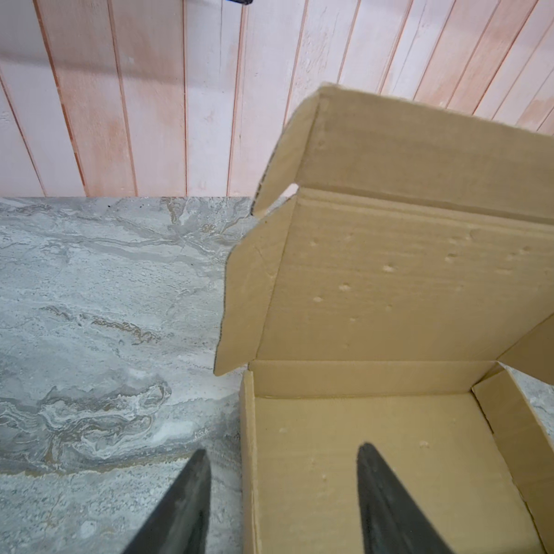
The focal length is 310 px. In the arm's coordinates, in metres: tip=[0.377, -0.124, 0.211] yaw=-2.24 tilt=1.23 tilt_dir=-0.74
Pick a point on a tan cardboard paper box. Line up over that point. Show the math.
Tan cardboard paper box: pixel (460, 231)
Spot straight below the gripper: (230, 546)
Error right in the picture ≈ 0.115 m
Error up in the picture ≈ 0.128 m
Picture right, in the arm's axes = (cos(yaw), sin(yaw)) = (cos(-2.24), sin(-2.24)) = (-0.620, -0.784)
Picture up, in the arm's axes = (-sin(yaw), cos(yaw)) = (0.784, -0.620)
Move = error right × picture right + error up × picture up = 0.115 × (-0.620, -0.784) + 0.128 × (0.784, -0.620) = (0.029, -0.170) m
Target = tip + move = (0.377, -0.124) + (0.029, -0.170) = (0.406, -0.294) m
Length of the move = √(0.029² + (-0.170)²) = 0.172 m
Lined up before moving (within 0.02 m)? 0.172 ≥ 0.02, so no
